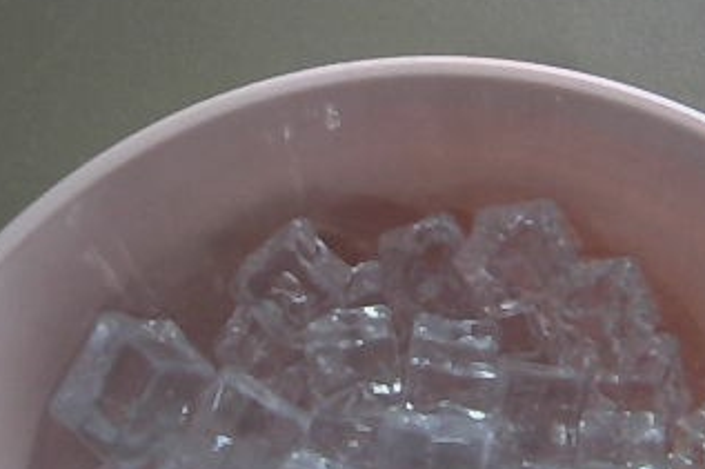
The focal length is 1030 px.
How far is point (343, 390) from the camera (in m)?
0.220
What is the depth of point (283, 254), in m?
0.225
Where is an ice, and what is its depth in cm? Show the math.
Position in the image: (136, 376)
Opposite edges: (91, 448), (172, 323)
Size in pixels = sqrt((172 - 91)**2 + (448 - 323)**2) = 149 px
Real size ~ 3.1 cm
Distance from the camera = focal length * real size / size in pixels = 1030 * 3.1 / 149 = 21.4 cm
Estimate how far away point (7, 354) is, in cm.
19.0
